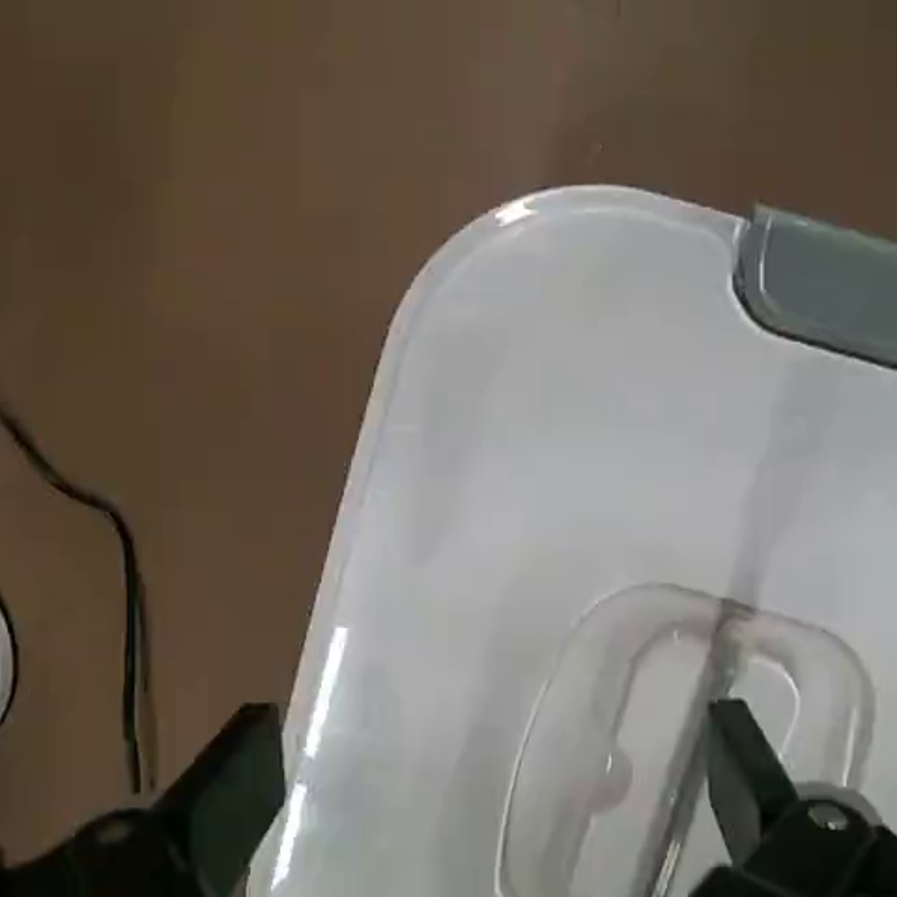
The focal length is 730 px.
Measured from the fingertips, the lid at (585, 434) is 7.8 centimetres away.
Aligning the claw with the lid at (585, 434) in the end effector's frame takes 2.1 centimetres to the right and 5.4 centimetres up.
